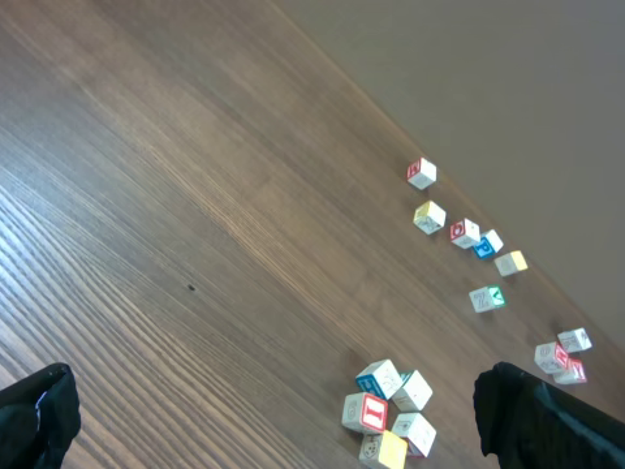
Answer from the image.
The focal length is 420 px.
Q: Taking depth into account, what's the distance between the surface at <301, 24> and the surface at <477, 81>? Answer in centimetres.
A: 27.7
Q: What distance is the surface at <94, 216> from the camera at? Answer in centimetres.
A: 36.2
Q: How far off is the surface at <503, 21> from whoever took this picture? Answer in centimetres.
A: 54.7
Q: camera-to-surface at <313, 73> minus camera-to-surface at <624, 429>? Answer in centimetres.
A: 56.0
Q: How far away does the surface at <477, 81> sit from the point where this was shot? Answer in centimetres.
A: 60.5
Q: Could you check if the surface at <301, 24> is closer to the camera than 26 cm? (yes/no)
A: no
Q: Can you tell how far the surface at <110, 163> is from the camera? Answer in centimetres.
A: 39.1
